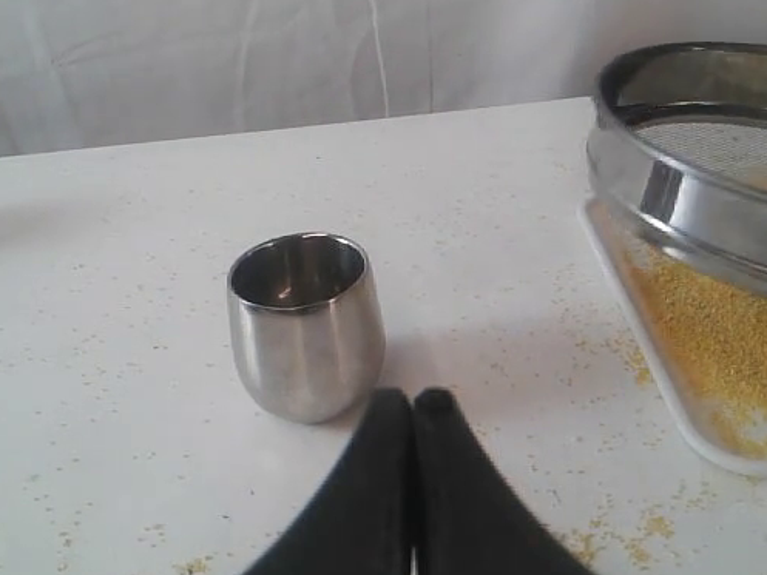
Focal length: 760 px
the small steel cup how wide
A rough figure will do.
around 0.07 m
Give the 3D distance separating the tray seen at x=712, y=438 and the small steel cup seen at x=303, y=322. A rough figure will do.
around 0.19 m
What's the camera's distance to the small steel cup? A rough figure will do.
around 0.33 m
